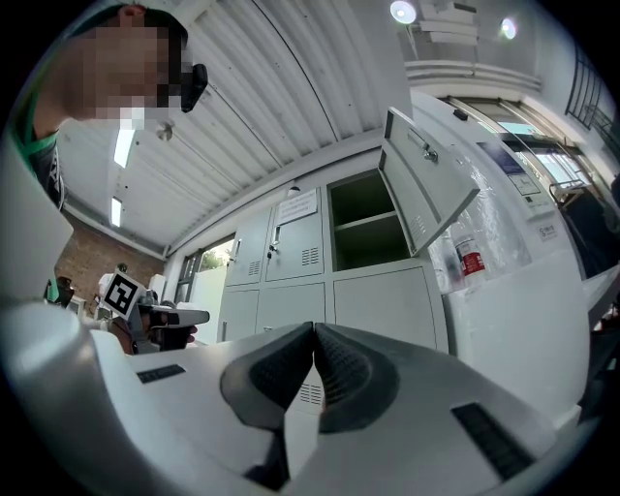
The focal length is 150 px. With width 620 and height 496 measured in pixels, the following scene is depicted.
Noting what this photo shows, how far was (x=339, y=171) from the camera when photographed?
52.95 inches

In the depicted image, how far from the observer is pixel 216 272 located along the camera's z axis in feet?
7.29

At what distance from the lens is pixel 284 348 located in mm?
72

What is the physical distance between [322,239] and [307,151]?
4.769 feet

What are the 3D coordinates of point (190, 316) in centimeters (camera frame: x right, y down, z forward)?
(-21.6, 11.4, 19.7)

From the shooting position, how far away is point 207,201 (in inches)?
80.04

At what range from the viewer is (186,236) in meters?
2.61

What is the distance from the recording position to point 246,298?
59.4 centimetres

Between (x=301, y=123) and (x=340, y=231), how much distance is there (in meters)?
1.36

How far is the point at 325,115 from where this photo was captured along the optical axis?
44.28 inches

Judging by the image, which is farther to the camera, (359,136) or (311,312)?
(359,136)

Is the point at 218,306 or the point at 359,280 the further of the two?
the point at 218,306

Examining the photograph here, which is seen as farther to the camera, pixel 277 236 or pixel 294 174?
pixel 294 174

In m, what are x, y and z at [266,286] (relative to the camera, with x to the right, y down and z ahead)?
(-0.192, 0.143, 0.570)

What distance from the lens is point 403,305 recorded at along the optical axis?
33.6 centimetres

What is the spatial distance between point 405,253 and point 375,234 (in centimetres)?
23.4

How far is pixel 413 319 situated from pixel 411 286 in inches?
3.39

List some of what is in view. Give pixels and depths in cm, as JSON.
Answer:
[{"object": "open door", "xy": [426, 193], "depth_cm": 28.3}]
